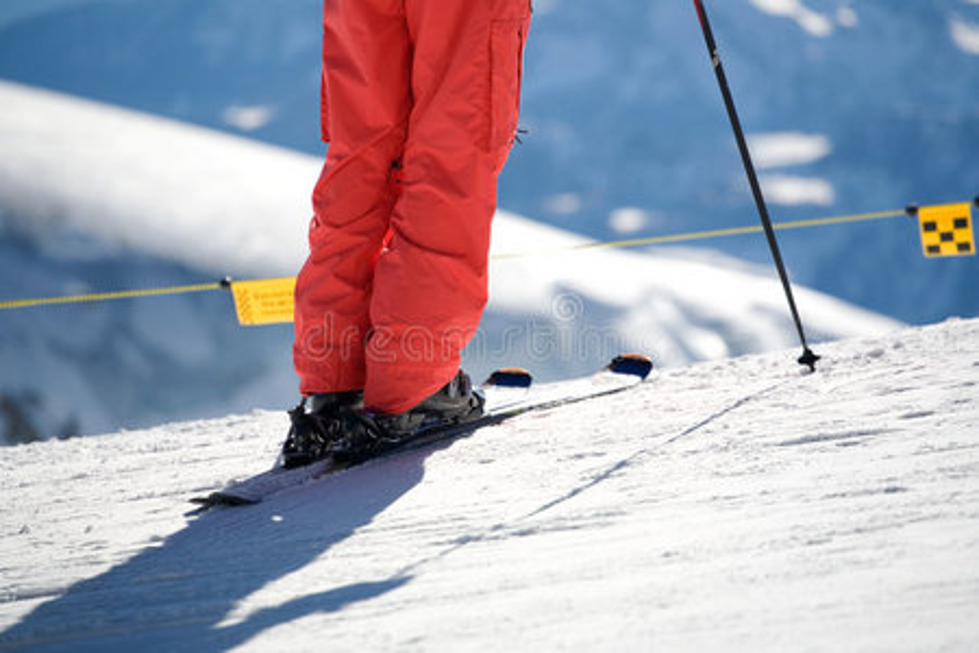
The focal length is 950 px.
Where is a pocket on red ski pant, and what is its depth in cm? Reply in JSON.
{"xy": [505, 81], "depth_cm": 177.1}
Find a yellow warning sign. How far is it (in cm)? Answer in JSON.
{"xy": [264, 301], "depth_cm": 338.6}
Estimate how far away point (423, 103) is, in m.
1.772
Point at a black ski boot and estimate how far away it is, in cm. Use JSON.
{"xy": [407, 423], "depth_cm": 177.9}
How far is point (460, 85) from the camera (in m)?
1.752
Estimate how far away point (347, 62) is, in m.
1.817
